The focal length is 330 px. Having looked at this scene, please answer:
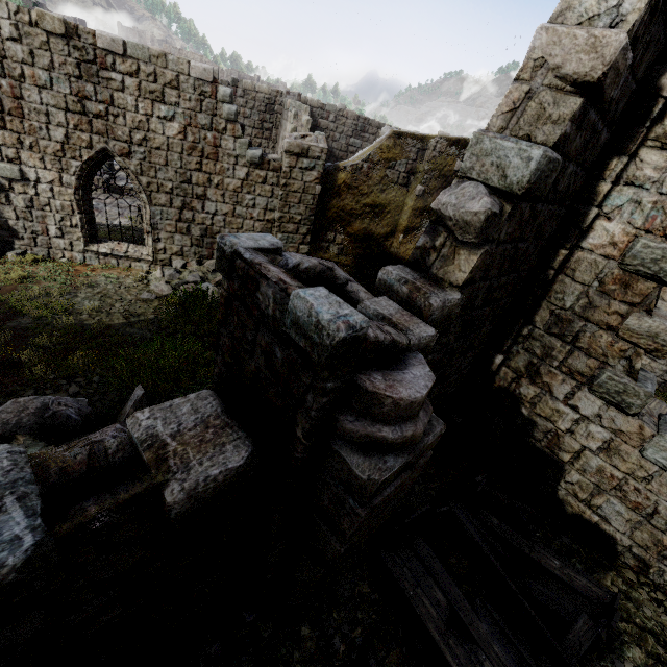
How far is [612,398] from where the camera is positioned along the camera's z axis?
5.27 m

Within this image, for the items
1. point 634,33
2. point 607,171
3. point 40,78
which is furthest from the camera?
point 40,78

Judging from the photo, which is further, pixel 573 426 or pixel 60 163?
pixel 60 163

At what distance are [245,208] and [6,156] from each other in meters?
6.59

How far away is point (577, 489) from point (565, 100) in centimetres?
611

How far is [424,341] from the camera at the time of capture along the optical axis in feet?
8.90

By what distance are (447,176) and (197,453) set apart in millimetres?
12646

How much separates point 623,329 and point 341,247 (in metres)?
9.50

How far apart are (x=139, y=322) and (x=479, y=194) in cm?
896

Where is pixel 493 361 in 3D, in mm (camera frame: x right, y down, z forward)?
(2981, 515, 6215)

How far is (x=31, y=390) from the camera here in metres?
6.32

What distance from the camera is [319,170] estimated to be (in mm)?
10891

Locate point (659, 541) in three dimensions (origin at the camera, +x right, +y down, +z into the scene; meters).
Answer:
(5.16, 3.29, 5.28)

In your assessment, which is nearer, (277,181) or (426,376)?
(426,376)

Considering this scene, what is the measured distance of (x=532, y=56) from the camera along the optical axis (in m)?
3.20

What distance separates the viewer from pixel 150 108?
375 inches

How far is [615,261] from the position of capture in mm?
4973

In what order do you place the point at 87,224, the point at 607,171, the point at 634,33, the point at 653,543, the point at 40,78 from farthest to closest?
the point at 87,224 → the point at 40,78 → the point at 653,543 → the point at 607,171 → the point at 634,33

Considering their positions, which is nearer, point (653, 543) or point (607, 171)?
point (607, 171)

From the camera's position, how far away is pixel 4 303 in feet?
28.2

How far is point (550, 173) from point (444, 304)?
1669 mm

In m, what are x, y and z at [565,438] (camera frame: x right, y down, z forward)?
(4.12, 1.86, 5.92)

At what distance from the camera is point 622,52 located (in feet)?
9.56
